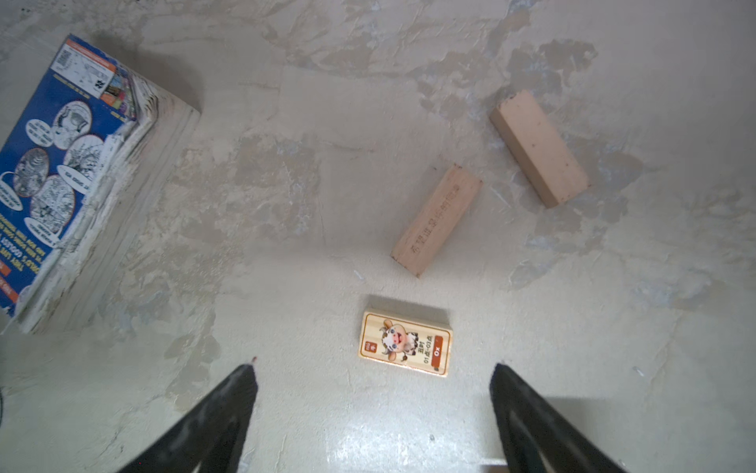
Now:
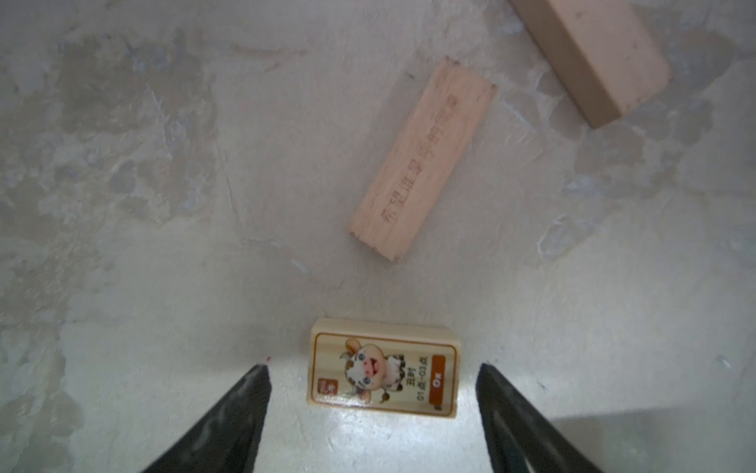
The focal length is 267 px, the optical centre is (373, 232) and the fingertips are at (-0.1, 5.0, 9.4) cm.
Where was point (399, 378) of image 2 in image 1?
[414, 347]
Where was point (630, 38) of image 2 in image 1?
[564, 160]
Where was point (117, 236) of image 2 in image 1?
[255, 246]
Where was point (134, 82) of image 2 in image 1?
[276, 160]
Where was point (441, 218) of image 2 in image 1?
[447, 254]
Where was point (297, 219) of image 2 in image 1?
[360, 246]
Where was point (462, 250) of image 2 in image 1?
[460, 275]
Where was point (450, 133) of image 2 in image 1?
[454, 206]
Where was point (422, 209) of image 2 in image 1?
[434, 247]
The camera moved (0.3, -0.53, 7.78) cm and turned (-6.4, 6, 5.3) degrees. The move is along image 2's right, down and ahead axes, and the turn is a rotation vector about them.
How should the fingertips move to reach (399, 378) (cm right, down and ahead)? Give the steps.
Match in image 1: (414, 347)
Lens distortion: small
Without the rotation = (414, 347) rotated by (6.4, -6, -5.3) degrees = (393, 309)
Disparity in y = 309 − 378 = -69 px
Pixels from centre = 309 − 232 = 77 px
Depth = (focal length × move down − pixels from centre × move ahead) ÷ disparity = (267 × (-0.53) − 77 × 7.78) ÷ (-69) = (-141.51 − 599.06) ÷ (-69) = -740.57 ÷ (-69) = 10.7 cm
Right of the camera ≈ 1.0 cm
Down from the camera ≈ 5.5 cm
From the fingertips = (right, down, depth) − fingertips = (1.0, 5.5, 10.7) − (-0.1, 5.0, 9.4) = (1.1, 0.5, 1.3) cm
Is that point where the fingertips would close? maybe
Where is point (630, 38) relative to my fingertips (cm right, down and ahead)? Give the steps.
Match in image 1: (564, 160)
Lens distortion: small
Without the rotation = (564, 160) rotated by (6.4, -6, -5.3) degrees = (523, 117)
Disparity in x = 523 − 630 = -107 px
Pixels from centre = 523 − 373 = 150 px
Depth = (focal length × move right − pixels from centre × move ahead) ÷ disparity = (267 × 0.3 − 150 × 7.78) ÷ (-107) = (80.1 − 1167) ÷ (-107) = -1086.9 ÷ (-107) = 10.2 cm
Right of the camera ≈ 9.9 cm
Down from the camera ≈ -7.0 cm
From the fingertips = (right, down, depth) − fingertips = (9.9, -7.0, 10.2) − (-0.1, 5.0, 9.4) = (10.0, -12.0, 0.8) cm
Is that point where the fingertips would close? no
